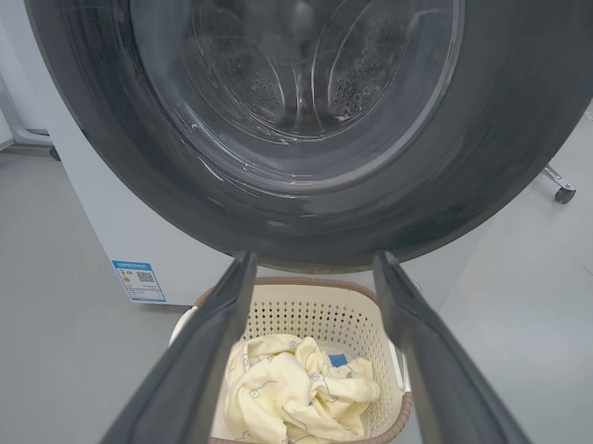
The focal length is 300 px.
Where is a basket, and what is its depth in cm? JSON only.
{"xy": [323, 309], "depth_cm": 49.9}
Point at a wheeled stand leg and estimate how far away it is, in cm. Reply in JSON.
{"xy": [565, 193], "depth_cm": 97.4}
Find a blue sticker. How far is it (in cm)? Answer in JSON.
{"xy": [134, 272], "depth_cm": 50.9}
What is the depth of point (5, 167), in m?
1.005
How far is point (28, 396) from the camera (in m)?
0.449
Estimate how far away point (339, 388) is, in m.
0.379
